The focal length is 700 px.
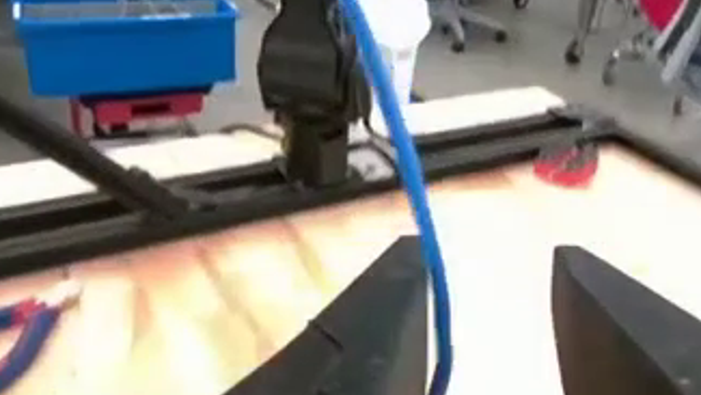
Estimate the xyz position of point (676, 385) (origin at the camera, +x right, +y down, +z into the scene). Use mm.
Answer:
(30, 18, 63)

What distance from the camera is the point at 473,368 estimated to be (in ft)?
1.509

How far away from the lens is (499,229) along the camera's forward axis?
0.606 meters

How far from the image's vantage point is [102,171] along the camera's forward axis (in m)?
0.528

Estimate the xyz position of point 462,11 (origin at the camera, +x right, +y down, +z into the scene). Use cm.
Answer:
(60.7, -99.9, 366.2)

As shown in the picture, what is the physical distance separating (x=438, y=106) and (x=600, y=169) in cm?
21.2

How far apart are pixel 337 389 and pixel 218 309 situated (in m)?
0.455

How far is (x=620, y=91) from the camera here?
121.89 inches

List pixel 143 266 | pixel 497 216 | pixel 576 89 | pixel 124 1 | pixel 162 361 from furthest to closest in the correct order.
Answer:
pixel 576 89 > pixel 124 1 > pixel 497 216 > pixel 143 266 > pixel 162 361

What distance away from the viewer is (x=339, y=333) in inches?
2.93

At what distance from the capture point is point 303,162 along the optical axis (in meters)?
0.622

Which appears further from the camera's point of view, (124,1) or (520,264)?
(124,1)

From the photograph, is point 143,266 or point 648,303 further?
point 143,266

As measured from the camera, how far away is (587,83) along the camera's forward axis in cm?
316.3

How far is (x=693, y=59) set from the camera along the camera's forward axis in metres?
2.010

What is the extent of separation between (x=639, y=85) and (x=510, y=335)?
305.5 centimetres

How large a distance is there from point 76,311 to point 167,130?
170.8 cm

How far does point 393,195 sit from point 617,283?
0.567m

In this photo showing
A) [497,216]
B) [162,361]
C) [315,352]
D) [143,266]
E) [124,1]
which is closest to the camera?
[315,352]

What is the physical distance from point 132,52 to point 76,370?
152.7 cm

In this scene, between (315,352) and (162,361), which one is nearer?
(315,352)

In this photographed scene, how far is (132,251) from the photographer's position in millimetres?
564

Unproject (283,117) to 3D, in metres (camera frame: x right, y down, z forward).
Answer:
(-0.056, -0.069, 0.609)
